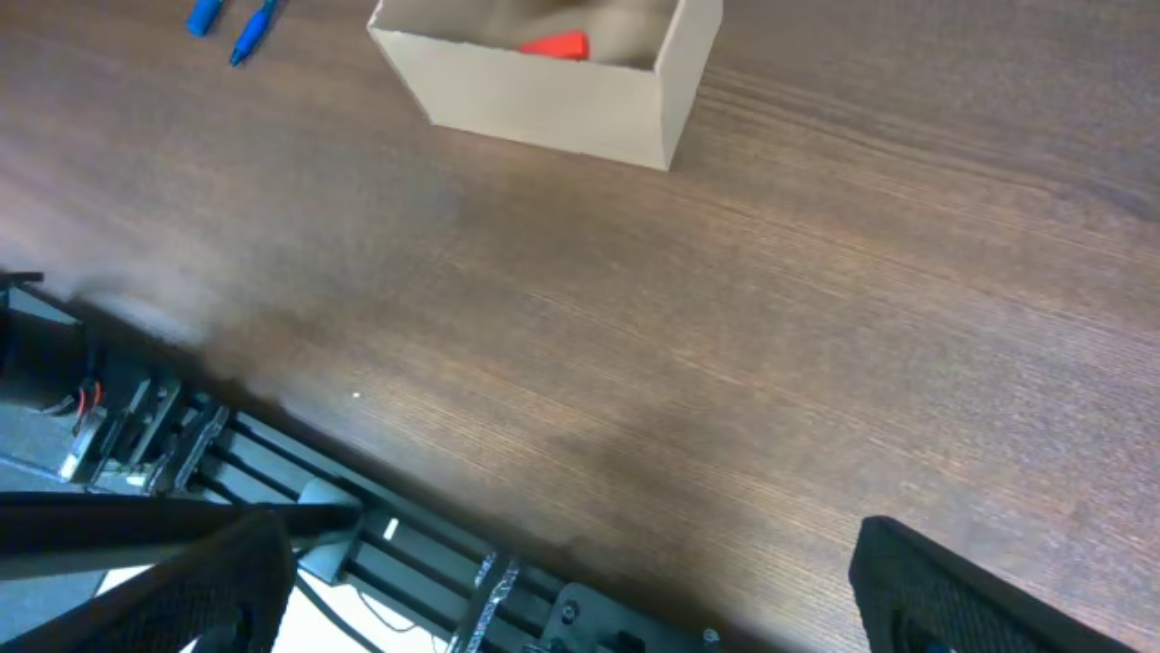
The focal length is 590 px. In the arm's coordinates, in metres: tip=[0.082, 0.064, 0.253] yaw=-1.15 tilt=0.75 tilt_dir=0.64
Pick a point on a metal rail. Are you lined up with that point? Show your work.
Metal rail: pixel (363, 546)
Where the gripper would land if lowered straight down: (664, 514)
Gap right in the picture ≈ -0.183 m
Gap up in the picture ≈ -0.020 m
Picture right, in the arm's axes = (cos(yaw), sin(yaw)) = (cos(-1.15), sin(-1.15)) = (0.408, -0.913)
Picture up, in the arm's axes = (-sin(yaw), cos(yaw)) = (0.913, 0.408)
Move = gap right × picture right + gap up × picture up = -0.183 × (0.408, -0.913) + (-0.020) × (0.913, 0.408) = (-0.093, 0.159) m
New position = tip + move = (0.082, 0.064) + (-0.093, 0.159) = (-0.011, 0.223) m
Length of the move = √((-0.093)² + 0.159²) = 0.184 m
Lined up (within 0.02 m)? 0.184 ≥ 0.02, so no
